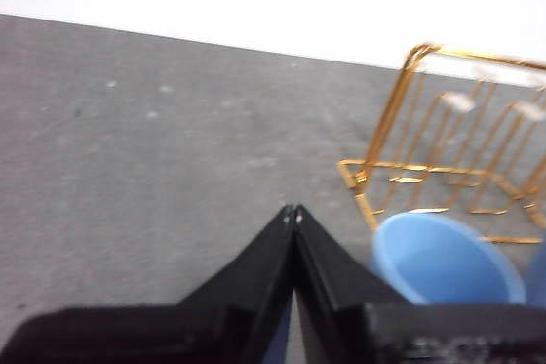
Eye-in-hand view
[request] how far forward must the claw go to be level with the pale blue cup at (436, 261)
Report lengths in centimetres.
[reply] about 13.2 cm
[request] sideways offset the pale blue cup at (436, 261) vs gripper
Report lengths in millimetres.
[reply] right 95 mm
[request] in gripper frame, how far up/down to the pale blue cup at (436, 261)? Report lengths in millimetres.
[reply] down 114 mm
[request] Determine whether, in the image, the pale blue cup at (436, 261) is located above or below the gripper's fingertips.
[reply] below
